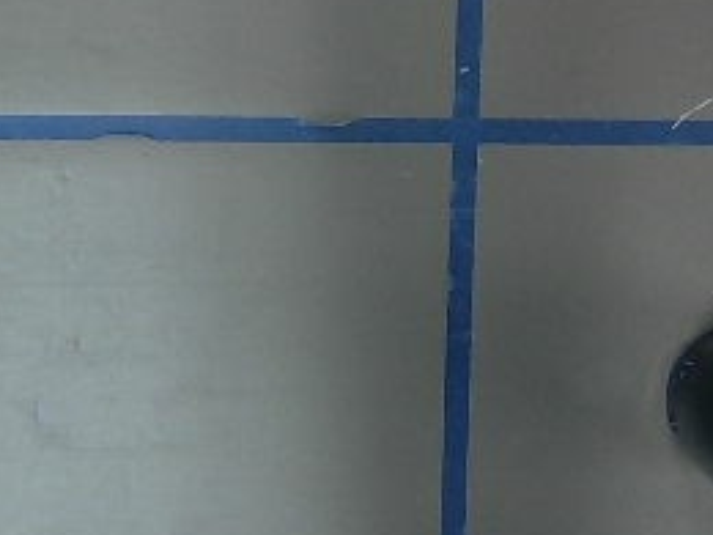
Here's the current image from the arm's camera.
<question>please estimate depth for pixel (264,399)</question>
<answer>That's 51.5 centimeters.</answer>
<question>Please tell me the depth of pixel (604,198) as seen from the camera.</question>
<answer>51.7 centimeters, roughly.</answer>
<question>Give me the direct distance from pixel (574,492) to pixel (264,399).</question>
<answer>Roughly 13.0 centimeters.</answer>
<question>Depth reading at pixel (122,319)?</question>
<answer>About 50.3 centimeters.</answer>
